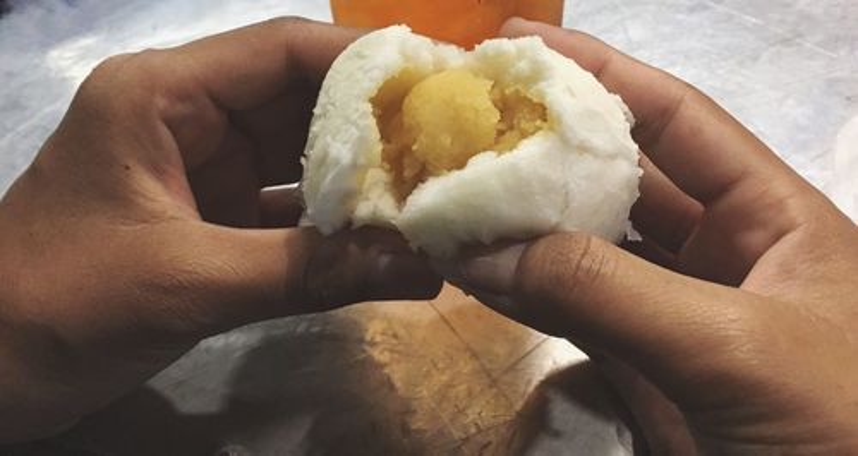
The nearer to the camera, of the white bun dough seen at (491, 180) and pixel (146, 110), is the white bun dough seen at (491, 180).
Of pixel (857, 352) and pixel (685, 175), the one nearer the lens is pixel (857, 352).
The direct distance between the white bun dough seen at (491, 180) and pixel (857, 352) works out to 9 cm.
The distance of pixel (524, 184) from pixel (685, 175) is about 10 cm.
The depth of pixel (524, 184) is 31 cm.
